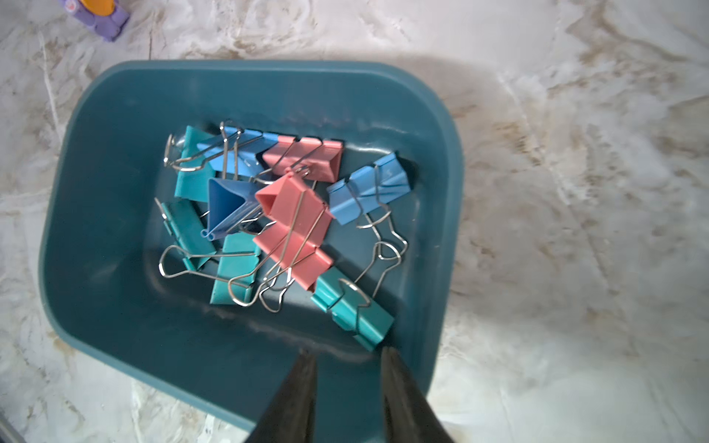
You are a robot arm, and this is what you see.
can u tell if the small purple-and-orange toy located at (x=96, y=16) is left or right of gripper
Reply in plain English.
Confirmed: left.

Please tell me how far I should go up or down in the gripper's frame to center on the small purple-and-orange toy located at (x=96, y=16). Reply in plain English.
Roughly 144 millimeters up.

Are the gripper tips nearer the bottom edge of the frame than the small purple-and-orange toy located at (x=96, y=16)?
Yes.

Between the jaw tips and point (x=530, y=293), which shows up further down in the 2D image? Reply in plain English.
The jaw tips are further down in the 2D image.

